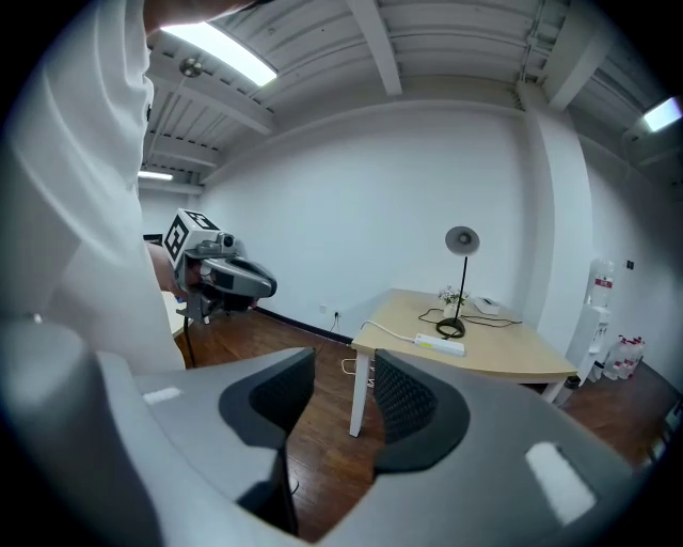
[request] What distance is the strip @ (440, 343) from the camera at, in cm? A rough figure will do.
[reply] 53 cm
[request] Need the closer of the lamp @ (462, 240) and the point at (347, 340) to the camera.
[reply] the lamp @ (462, 240)
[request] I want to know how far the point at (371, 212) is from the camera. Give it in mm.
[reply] 1434 mm
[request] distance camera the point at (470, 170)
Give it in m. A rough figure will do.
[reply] 0.99 m
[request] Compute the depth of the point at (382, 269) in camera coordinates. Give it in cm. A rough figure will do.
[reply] 147 cm
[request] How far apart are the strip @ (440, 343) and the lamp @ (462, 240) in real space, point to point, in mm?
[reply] 434 mm
